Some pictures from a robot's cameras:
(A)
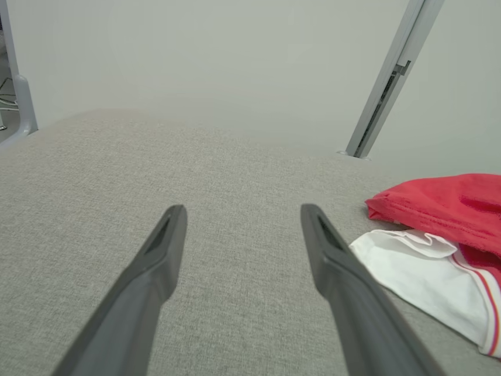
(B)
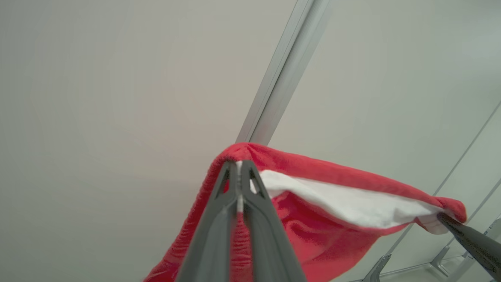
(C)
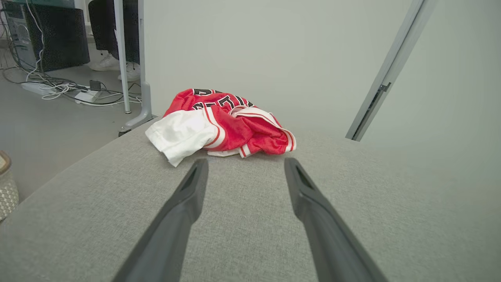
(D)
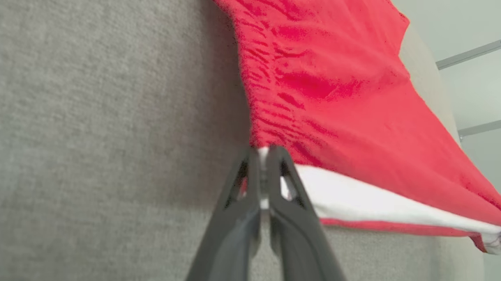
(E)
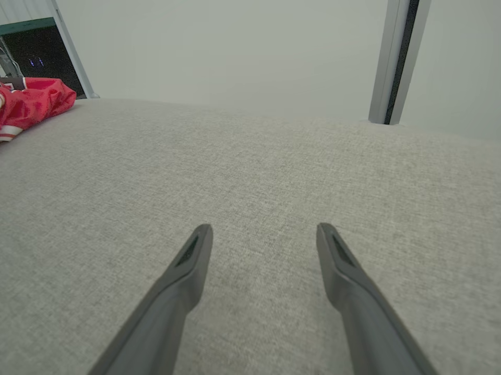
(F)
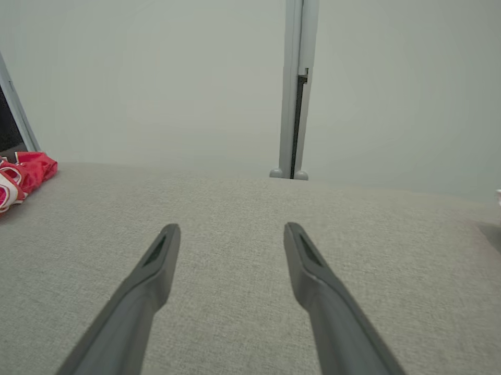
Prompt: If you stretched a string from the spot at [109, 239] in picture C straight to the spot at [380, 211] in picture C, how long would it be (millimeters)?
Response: 322 mm.

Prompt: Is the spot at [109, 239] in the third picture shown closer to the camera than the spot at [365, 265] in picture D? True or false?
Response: True.

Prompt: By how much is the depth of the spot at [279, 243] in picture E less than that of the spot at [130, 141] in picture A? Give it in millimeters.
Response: 250 mm.

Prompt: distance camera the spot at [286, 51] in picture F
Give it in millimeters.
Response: 640 mm.

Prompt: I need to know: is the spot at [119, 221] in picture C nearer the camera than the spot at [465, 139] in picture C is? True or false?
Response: True.

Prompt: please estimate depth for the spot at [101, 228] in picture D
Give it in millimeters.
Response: 114 mm.

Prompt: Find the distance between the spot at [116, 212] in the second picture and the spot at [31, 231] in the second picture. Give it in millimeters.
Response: 127 mm.

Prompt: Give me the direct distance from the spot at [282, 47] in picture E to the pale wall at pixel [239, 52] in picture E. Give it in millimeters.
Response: 111 mm.

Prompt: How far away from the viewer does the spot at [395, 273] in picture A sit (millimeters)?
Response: 243 mm.

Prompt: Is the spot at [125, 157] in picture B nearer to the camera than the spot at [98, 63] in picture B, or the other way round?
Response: The spot at [98, 63] in picture B.

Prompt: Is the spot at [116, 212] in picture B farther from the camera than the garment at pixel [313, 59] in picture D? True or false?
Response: True.

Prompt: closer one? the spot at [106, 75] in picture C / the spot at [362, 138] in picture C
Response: The spot at [362, 138] in picture C.

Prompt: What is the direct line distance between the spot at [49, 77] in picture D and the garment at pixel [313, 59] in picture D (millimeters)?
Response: 123 mm.

